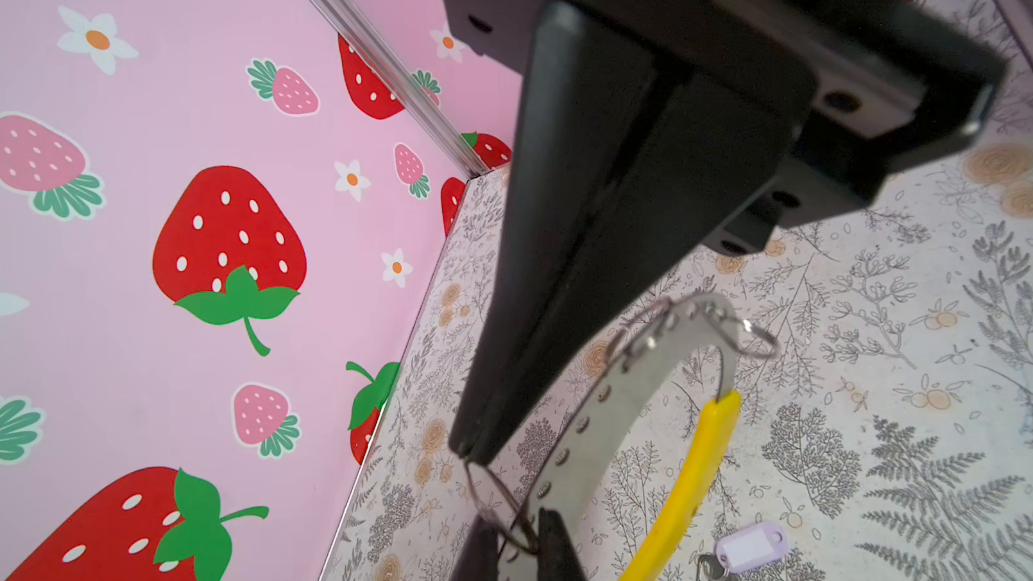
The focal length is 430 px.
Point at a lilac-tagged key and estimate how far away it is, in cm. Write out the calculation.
Location: (751, 548)
Edges: (718, 560), (785, 534)
Size in pixels = sqrt((785 - 718)^2 + (560 - 534)^2) = 72 px
Physical size ≈ 4.9 cm
Distance = focal length * physical size / size in pixels = 430 * 4.9 / 72 = 29.3 cm
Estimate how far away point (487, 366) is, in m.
0.084
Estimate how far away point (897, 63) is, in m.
0.073
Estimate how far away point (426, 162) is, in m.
0.817
